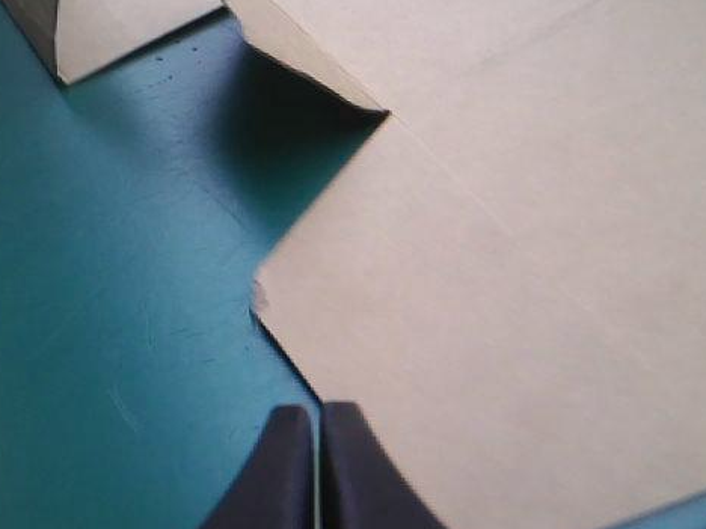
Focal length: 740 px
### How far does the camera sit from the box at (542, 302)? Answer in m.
~0.278m

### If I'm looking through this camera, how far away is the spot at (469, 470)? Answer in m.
~0.246m

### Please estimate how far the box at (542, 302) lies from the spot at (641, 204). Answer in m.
~0.062m

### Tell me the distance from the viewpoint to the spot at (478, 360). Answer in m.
~0.265m

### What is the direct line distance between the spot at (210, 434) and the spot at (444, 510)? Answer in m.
~0.080m

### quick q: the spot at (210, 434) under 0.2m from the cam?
no

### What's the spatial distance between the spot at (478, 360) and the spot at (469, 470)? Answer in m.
~0.039m

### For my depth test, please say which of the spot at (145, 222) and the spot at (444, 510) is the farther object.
the spot at (145, 222)

